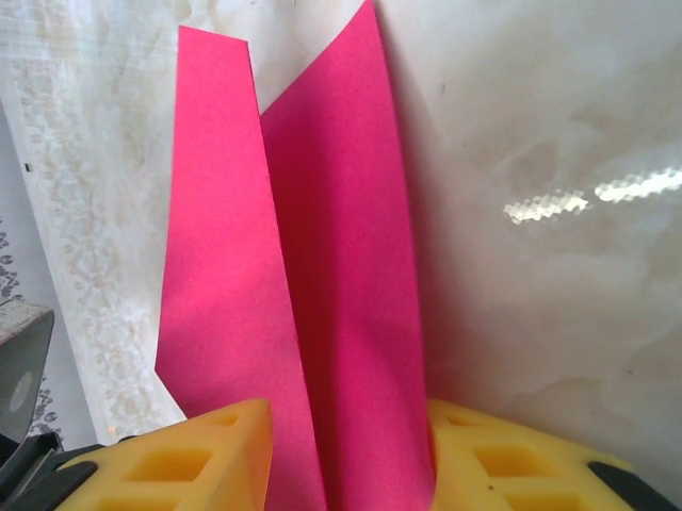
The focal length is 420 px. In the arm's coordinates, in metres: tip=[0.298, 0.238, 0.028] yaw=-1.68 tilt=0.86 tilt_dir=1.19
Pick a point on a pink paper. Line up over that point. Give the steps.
Pink paper: at (330, 130)
Going straight down, the gripper lands at: (368, 404)
Offset right in the picture ≈ -0.014 m
Offset up in the picture ≈ 0.063 m
Picture right, in the arm's axes = (cos(yaw), sin(yaw)) = (cos(-1.68), sin(-1.68)) = (-0.109, -0.994)
Picture up, in the arm's axes = (-sin(yaw), cos(yaw)) = (0.994, -0.109)
Move = offset right × picture right + offset up × picture up = -0.014 × (-0.109, -0.994) + 0.063 × (0.994, -0.109) = (0.064, 0.007) m
Target = tip + move = (0.298, 0.238) + (0.064, 0.007) = (0.362, 0.245) m
Length of the move = √(0.064² + 0.007²) = 0.064 m
Lined up to begin with (within 0.02 m)? 0.064 ≥ 0.02, so no
